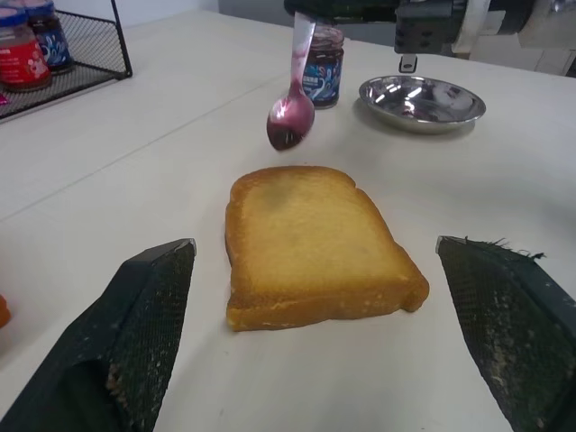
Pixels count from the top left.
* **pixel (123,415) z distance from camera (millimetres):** 59
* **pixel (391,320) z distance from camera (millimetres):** 203
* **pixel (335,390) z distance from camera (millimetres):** 172
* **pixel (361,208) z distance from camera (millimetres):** 239
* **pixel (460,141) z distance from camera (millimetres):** 372
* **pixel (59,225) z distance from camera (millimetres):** 259
